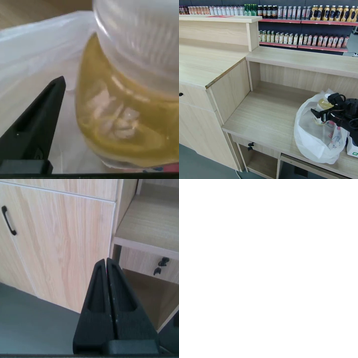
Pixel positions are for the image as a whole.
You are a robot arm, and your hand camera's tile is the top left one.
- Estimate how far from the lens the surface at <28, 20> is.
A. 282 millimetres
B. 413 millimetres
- A. 282 millimetres
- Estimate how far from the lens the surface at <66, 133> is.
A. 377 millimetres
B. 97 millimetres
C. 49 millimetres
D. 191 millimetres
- D. 191 millimetres
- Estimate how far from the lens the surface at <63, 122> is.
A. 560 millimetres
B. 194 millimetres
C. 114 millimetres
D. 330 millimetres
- B. 194 millimetres
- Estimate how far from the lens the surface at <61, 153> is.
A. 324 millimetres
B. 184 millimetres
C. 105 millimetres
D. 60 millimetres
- B. 184 millimetres
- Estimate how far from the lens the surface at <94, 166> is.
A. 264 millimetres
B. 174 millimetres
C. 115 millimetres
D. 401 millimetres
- B. 174 millimetres
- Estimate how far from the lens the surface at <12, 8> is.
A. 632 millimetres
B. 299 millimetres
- B. 299 millimetres
